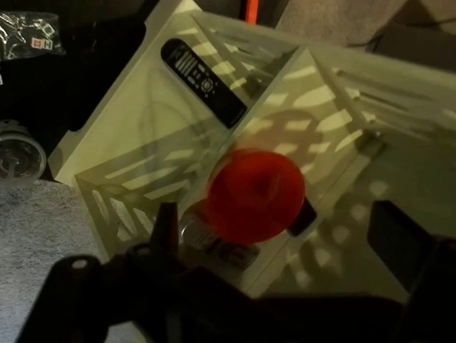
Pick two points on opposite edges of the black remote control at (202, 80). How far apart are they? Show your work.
Physical size ≈ 5.2 cm
Endpoints: (192, 91), (212, 72)
Apparent size = √((212 - 192)² + (91 - 72)²) = 28 px
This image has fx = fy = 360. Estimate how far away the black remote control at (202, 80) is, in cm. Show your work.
Depth = focal length · physical size / apparent size = 360 · 5.2 / 28 = 66.9 cm
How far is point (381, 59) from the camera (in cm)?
34.1
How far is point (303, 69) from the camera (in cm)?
42.7
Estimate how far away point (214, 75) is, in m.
0.694
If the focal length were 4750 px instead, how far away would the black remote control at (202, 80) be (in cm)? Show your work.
Depth = focal length · physical size / apparent size = 4750 · 5.2 / 28 = 882.1 cm
